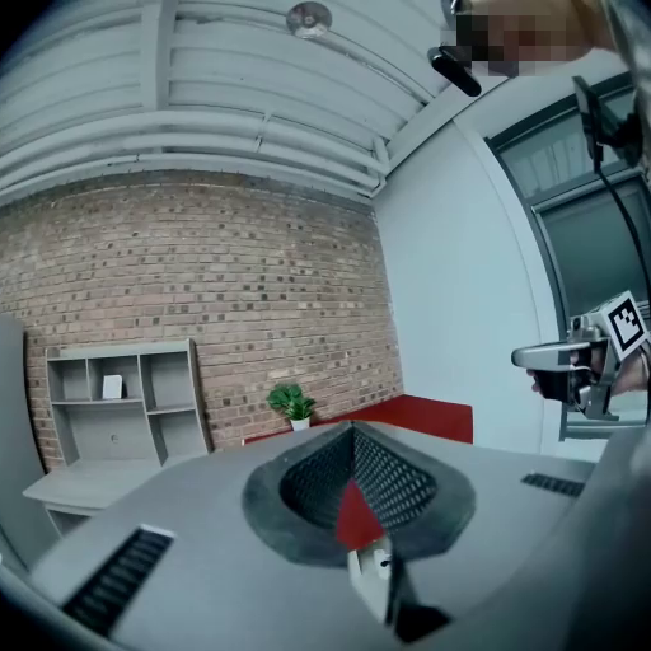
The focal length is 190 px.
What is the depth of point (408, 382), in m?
1.525
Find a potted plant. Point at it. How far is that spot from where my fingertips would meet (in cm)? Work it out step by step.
Where the fingertips would meet: pixel (358, 415), depth ≈ 11.0 cm
Potted plant: pixel (286, 398), depth ≈ 99.6 cm
Ahead = object depth − fingertip depth = 99.6 − 11.0 = 88.6 cm
Right of the fingertips ≈ -33.2 cm
Down from the fingertips ≈ 34.3 cm
Distance = √(ahead² + right² + down²) = √(88.6² + (-33.2)² + 34.3²) = 100.6 cm
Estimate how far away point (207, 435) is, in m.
0.813
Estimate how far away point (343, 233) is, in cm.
152.0
